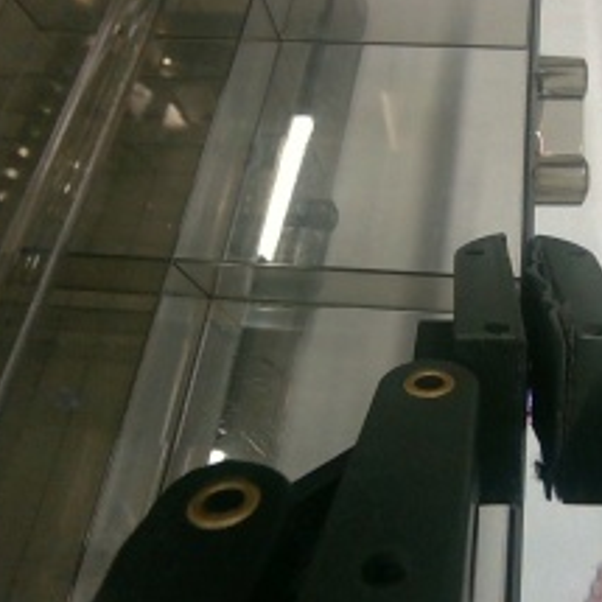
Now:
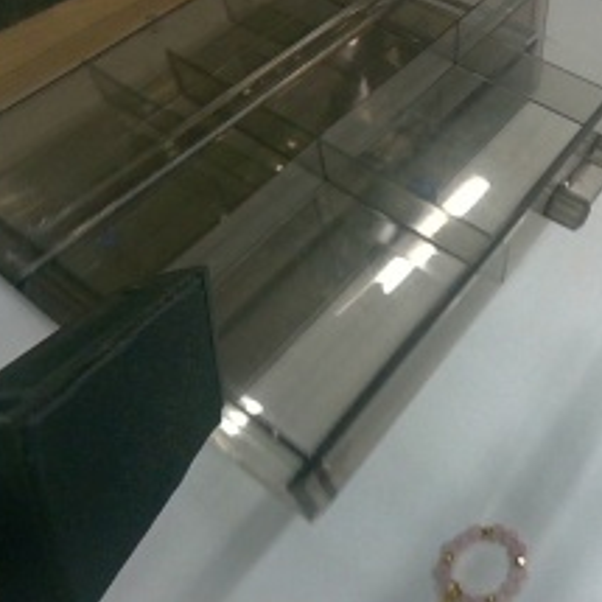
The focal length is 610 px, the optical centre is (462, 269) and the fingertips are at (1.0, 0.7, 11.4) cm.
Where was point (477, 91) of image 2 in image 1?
[311, 60]
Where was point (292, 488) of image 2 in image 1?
out of view
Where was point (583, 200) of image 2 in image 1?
[577, 159]
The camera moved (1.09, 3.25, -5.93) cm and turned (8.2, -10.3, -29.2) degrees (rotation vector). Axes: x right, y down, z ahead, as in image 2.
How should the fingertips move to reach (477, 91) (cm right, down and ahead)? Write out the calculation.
Match in image 1: (311, 60)
Lens distortion: small
With the camera's turn undone = (311, 60) rotated by (-8.2, 10.3, 29.2) degrees = (515, 135)
Shift in y = 135 − 91 = 44 px
Pixels from centre = 135 − 269 = -134 px
Depth = (focal length × move down − pixels from centre × move ahead) / shift = (610 × 3.25 − (-134) × (-5.93)) / 44 = (1982.5 − 794.62) / 44 = 1187.88 / 44 = 27.0 cm
Right of the camera = (x − centre x) × depth / focal length = (477 − 462) × 27.0 / 610 = 0.7 cm
Down from the camera = (y − centre y) × depth / focal length = (91 − 269) × 27.0 / 610 = -7.9 cm
Offset = (right, down, depth) − fingertips = (0.7, -7.9, 27.0) − (1.0, 0.7, 11.4) = (-0.3, -8.6, 15.6) cm
Between the fingers? no
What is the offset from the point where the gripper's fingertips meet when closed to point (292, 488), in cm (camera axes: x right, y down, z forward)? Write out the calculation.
Match in image 1: out of view, so can't triangulate
Depth by eye ≈ 12.0 cm
Right of the camera = (x − centre x) × depth / focal length = (292 − 462) × 12.0 / 610 = -3.3 cm
Down from the camera = (y − centre y) × depth / focal length = (488 − 269) × 12.0 / 610 = 4.3 cm
Offset = (right, down, depth) − fingertips = (-3.3, 4.3, 12.0) − (1.0, 0.7, 11.4) = (-4.3, 3.6, 0.6) cm
Between the fingers? no
